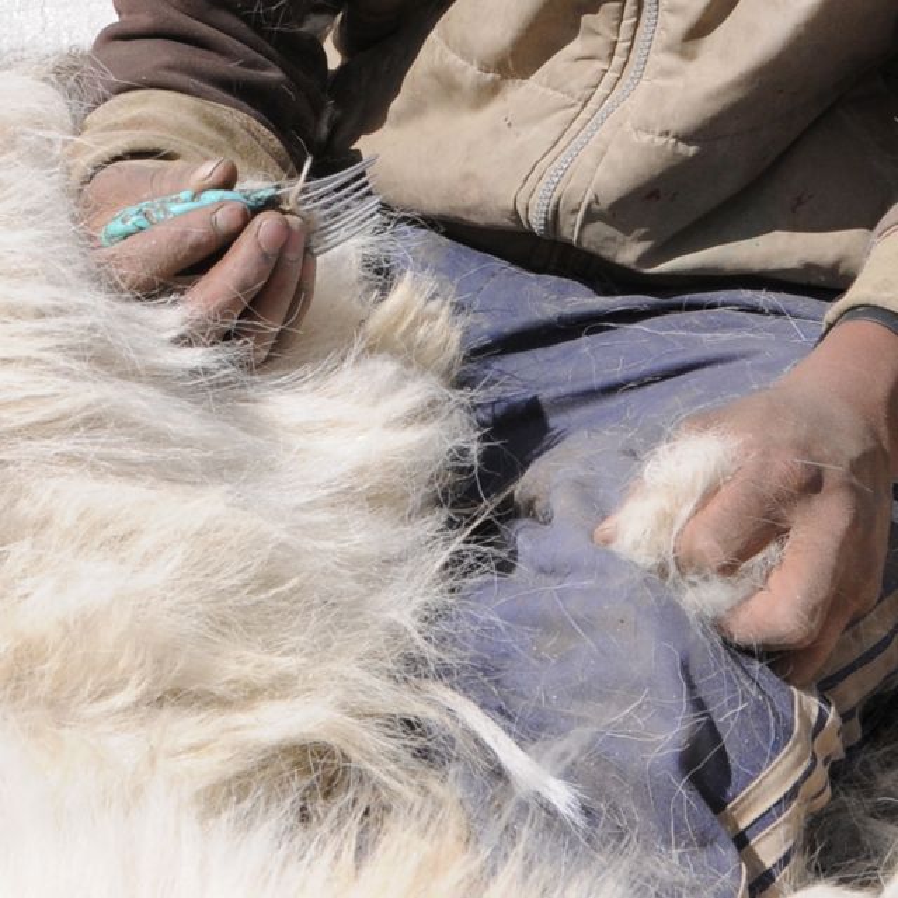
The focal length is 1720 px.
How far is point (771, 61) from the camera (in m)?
0.79
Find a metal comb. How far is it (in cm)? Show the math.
Position in the image: (302, 199)
Opposite edges: (103, 230), (378, 199)
Apparent span = √((378 - 103)² + (230 - 199)²) = 277 px
Actual span ≈ 12.5 cm
Distance from the camera = focal length × actual span / apparent span = 1720 × 12.5 / 277 = 77.6 cm
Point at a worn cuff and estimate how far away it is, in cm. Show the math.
Position in the image: (174, 135)
Opposite edges: (82, 132), (284, 149)
Apparent span = √((284 - 82)² + (149 - 132)²) = 203 px
Actual span ≈ 9.9 cm
Distance from the camera = focal length × actual span / apparent span = 1720 × 9.9 / 203 = 83.9 cm
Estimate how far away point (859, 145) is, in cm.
82.9
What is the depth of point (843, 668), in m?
0.73
